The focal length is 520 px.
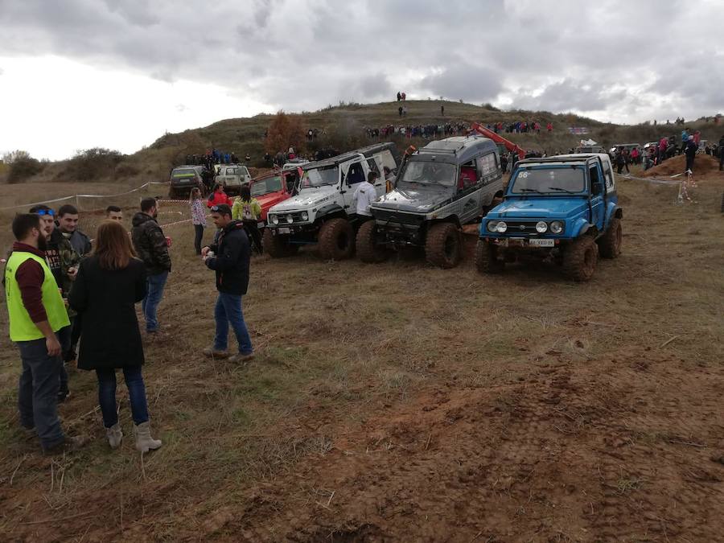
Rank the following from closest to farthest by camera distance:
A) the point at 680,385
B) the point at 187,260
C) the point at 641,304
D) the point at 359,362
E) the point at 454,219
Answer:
1. the point at 680,385
2. the point at 359,362
3. the point at 641,304
4. the point at 454,219
5. the point at 187,260

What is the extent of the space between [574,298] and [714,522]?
182 inches

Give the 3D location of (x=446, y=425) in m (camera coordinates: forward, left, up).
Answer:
(3.73, -0.61, -1.12)

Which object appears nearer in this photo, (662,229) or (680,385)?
(680,385)

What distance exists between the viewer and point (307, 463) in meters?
3.42

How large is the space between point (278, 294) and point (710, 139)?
42502 mm

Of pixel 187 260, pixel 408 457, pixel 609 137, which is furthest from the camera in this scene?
pixel 609 137

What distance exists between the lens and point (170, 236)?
13641mm

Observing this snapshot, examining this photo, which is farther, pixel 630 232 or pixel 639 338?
pixel 630 232

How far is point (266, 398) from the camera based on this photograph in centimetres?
444

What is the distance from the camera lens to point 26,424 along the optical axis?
3928 millimetres

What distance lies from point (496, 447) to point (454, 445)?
278mm

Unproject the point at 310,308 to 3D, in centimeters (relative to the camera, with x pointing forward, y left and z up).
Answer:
(700, 69, -50)

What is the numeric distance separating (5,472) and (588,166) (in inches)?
325

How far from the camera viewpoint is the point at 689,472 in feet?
10.0

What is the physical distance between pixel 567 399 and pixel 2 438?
14.2 feet

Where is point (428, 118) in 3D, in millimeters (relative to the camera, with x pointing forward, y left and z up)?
(47375, -6093, 14033)

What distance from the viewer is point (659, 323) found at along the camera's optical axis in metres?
5.92

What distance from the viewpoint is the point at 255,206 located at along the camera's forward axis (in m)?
10.2

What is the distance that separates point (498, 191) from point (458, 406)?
7.38m

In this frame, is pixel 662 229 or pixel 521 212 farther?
pixel 662 229

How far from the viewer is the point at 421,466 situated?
3244mm

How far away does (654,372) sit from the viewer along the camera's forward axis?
4535 mm
